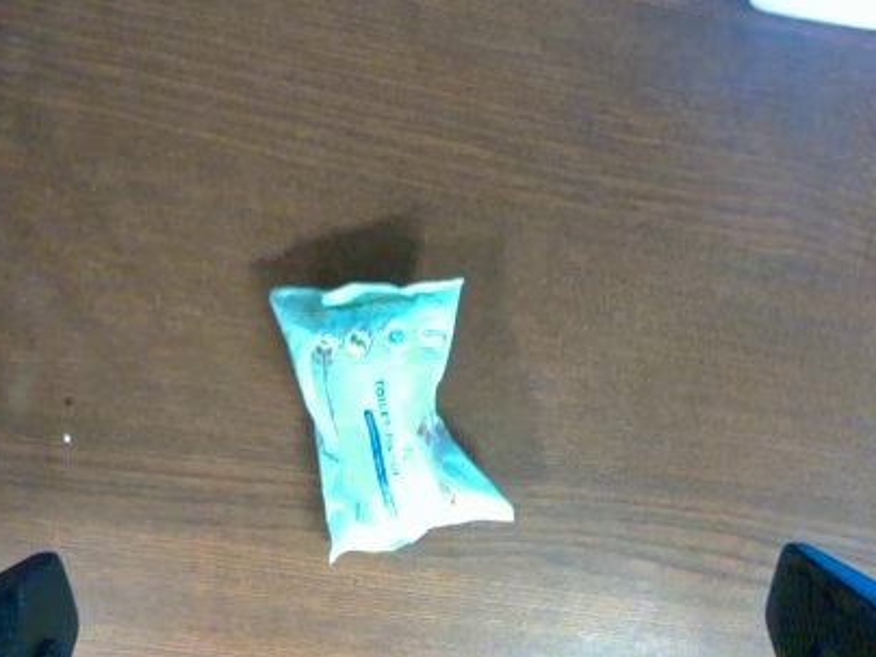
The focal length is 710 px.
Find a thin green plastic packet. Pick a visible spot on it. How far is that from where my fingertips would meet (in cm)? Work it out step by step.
Where the fingertips would meet: at (419, 589), depth: about 9.5 cm
Thin green plastic packet: at (369, 330), depth: about 29.2 cm
Forward = object depth - fingertip depth = 29.2 - 9.5 = 19.7 cm
Right of the fingertips: about -2.3 cm
Down from the fingertips: about -3.8 cm
Distance = sqrt(forward^2 + right^2 + down^2) = sqrt(19.7^2 + (-2.3)^2 + (-3.8)^2) = 20.2 cm
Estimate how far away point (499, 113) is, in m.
0.328
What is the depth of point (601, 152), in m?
0.334
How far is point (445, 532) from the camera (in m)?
0.332
